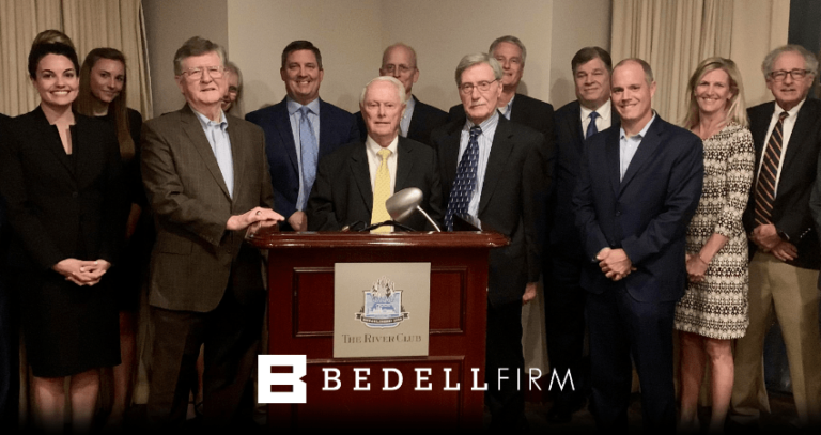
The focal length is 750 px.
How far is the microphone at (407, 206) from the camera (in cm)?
241.6
